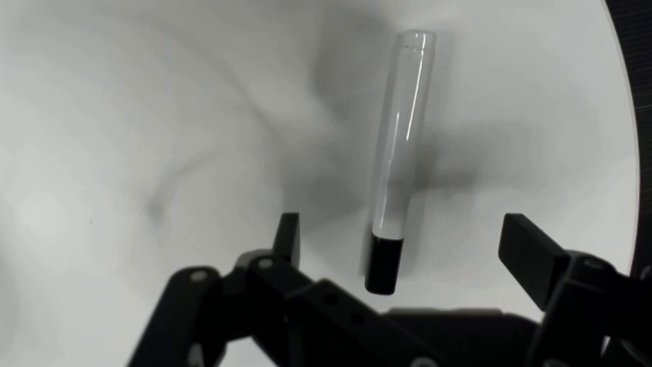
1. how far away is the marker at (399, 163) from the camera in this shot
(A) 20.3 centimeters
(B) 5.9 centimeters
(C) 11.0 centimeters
(A) 20.3 centimeters
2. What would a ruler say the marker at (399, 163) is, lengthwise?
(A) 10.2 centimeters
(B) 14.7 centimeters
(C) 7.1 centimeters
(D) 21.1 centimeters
(B) 14.7 centimeters
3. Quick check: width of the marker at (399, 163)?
2.2 centimeters
